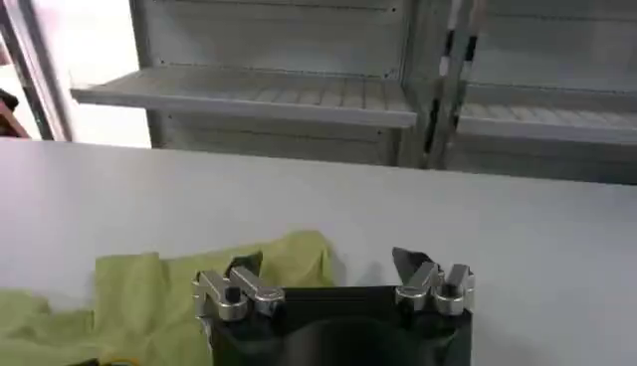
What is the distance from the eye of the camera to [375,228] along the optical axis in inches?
10.34

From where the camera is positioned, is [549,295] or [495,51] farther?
[495,51]

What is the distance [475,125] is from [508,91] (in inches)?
16.16

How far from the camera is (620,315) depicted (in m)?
0.198

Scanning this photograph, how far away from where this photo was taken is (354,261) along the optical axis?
0.750 ft

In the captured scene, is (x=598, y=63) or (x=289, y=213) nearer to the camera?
(x=289, y=213)

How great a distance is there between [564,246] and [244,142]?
1115mm

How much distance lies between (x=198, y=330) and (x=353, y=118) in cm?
69.5

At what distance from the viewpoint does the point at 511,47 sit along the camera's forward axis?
103.9 cm

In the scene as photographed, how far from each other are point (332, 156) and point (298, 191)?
3.047ft

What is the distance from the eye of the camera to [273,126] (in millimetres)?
1193

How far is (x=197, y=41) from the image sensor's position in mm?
1112

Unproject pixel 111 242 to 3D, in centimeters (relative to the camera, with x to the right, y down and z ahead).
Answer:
(-15.2, 4.0, 23.4)

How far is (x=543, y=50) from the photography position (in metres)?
1.033

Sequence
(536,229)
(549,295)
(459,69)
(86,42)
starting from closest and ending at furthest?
(549,295) < (536,229) < (459,69) < (86,42)

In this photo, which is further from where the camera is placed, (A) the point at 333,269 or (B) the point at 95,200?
(B) the point at 95,200

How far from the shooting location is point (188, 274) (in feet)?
0.693

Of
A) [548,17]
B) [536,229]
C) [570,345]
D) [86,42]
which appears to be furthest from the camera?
[86,42]

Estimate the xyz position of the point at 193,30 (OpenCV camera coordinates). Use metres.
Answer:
(-0.434, -0.536, 1.098)

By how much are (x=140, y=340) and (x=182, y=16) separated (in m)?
1.180

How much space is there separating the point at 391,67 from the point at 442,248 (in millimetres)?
967

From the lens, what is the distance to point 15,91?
1498mm

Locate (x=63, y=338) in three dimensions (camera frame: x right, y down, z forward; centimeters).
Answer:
(-14.0, 8.2, 17.4)
